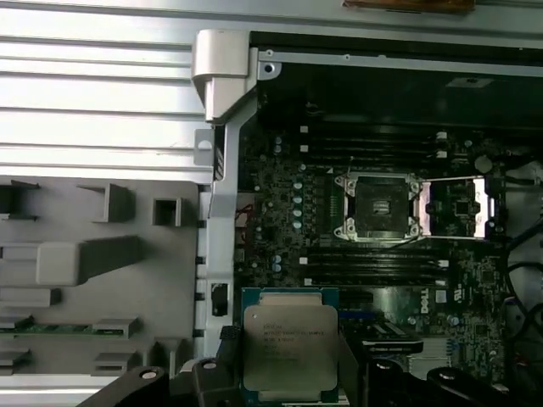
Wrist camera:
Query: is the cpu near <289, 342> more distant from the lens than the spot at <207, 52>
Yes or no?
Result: no
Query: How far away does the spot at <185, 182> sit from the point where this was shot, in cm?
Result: 36.9 centimeters
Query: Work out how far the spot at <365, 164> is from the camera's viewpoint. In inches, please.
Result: 14.3 inches
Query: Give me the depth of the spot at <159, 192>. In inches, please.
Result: 14.4 inches
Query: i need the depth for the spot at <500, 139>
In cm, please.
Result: 37.5 centimeters
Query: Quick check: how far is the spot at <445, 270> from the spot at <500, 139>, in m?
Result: 0.161 meters
